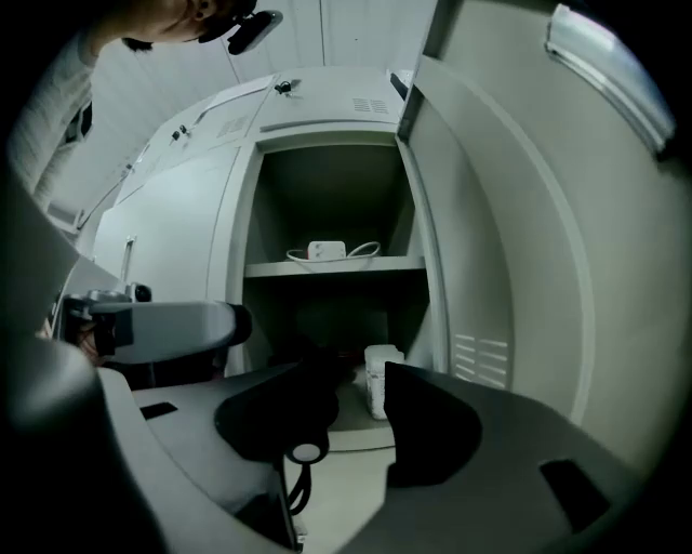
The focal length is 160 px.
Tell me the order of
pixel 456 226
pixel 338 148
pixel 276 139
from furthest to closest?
1. pixel 338 148
2. pixel 276 139
3. pixel 456 226

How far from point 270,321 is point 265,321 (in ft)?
0.088

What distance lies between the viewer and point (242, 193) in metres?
0.198

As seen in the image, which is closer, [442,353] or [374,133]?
[442,353]

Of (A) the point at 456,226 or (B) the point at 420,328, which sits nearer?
(A) the point at 456,226

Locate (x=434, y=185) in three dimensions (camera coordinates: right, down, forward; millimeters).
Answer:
(108, -117, 172)

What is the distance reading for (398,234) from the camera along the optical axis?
16.57 inches

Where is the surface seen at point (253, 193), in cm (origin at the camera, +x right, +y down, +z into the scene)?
(-14.7, -13.6, 21.9)

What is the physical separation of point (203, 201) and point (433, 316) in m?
0.356

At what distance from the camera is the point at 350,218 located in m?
0.531

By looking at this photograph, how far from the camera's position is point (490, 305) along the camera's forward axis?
0.345 feet

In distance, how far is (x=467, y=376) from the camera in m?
0.125

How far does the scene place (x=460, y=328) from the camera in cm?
14.5

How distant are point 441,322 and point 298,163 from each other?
0.367 m

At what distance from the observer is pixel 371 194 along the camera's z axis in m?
0.409

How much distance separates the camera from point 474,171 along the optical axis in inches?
3.98

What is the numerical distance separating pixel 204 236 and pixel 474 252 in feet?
1.030
